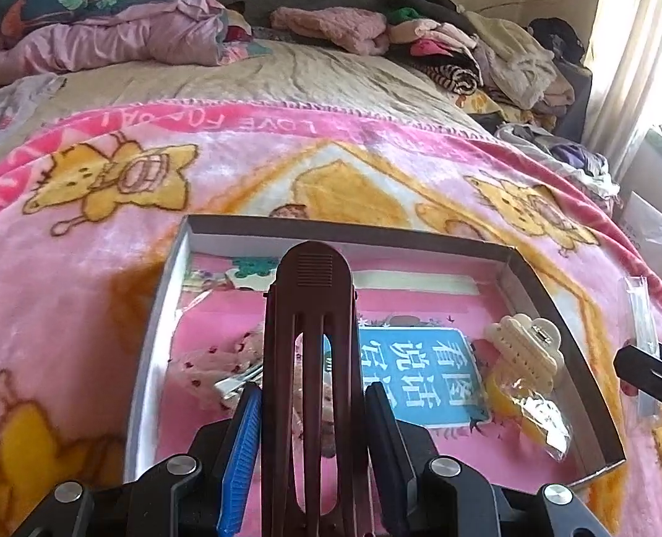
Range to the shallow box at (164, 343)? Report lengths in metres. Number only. 0.217
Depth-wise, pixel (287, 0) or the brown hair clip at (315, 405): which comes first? brown hair clip at (315, 405)
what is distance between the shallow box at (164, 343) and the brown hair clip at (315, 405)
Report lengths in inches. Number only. 5.9
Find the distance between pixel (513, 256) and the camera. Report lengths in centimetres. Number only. 34.3
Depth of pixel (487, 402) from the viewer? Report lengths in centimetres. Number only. 24.2
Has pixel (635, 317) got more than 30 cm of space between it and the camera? Nope
